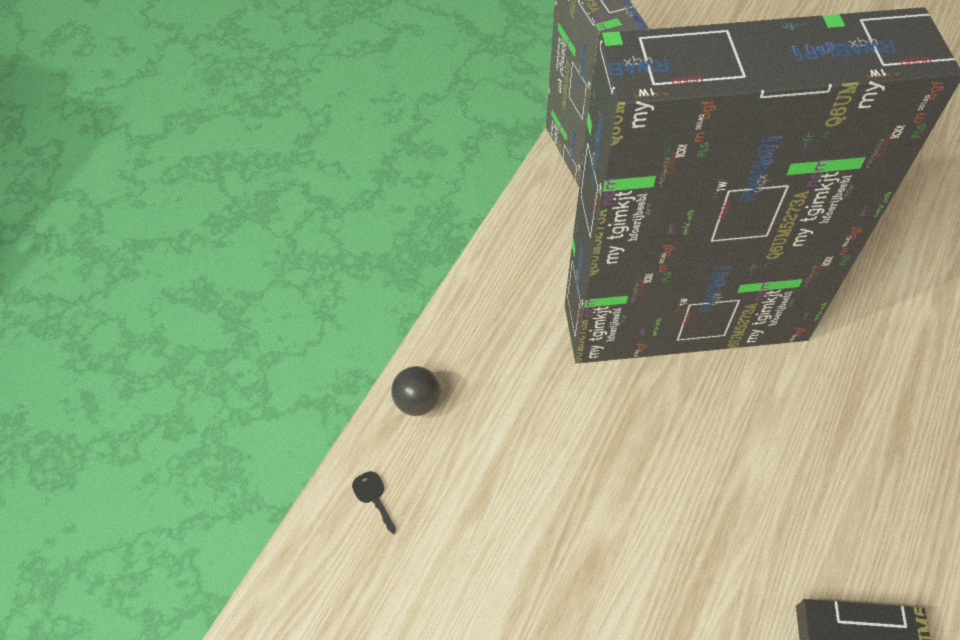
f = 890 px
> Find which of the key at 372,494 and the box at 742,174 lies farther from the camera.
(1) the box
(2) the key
2
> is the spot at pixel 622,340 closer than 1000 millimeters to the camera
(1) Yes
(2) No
1
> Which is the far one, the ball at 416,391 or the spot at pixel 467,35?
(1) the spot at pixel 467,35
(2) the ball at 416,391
1
